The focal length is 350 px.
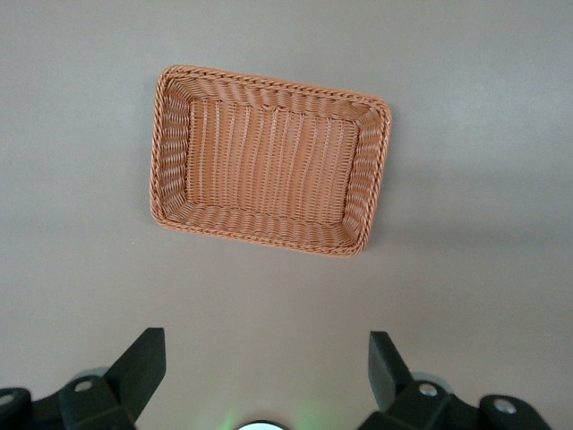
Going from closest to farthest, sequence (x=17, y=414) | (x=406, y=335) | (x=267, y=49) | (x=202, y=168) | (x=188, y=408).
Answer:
1. (x=17, y=414)
2. (x=267, y=49)
3. (x=202, y=168)
4. (x=406, y=335)
5. (x=188, y=408)

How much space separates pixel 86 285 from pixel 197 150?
1.085 ft

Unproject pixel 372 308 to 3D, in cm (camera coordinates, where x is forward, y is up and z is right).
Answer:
(62.9, -16.3, 15.2)

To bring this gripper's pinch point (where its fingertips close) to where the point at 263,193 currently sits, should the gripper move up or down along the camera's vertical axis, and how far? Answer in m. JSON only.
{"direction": "up", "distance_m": 0.104}

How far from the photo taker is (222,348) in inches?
25.88

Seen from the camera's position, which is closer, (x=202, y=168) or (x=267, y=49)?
(x=267, y=49)

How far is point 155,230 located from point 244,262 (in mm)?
167

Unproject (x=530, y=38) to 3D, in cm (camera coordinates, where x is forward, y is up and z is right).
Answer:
(51.9, 27.1, 36.4)

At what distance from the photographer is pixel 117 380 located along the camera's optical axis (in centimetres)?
11.4

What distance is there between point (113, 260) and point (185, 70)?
358mm

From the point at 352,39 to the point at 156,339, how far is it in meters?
0.527

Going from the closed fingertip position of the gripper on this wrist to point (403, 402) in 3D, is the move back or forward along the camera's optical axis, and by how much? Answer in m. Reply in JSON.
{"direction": "back", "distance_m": 0.065}

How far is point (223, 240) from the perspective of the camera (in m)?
0.609

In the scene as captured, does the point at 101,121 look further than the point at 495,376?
No

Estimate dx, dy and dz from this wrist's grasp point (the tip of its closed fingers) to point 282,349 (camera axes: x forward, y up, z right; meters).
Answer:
(0.490, -0.185, -0.003)

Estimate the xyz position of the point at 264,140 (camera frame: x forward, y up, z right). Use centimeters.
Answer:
(56.4, 12.8, -4.0)

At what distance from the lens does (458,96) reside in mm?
542

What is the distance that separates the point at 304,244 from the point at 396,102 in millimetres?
266

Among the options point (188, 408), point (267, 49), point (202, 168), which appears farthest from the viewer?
point (188, 408)

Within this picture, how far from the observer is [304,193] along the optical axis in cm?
58.1

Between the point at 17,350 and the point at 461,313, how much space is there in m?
0.850

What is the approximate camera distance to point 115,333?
25.92 inches

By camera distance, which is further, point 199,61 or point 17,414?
point 199,61

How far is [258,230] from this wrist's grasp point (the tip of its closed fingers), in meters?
0.396

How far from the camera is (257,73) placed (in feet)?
1.786

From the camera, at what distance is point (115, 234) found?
2.010 ft

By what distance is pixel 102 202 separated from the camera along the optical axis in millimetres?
600
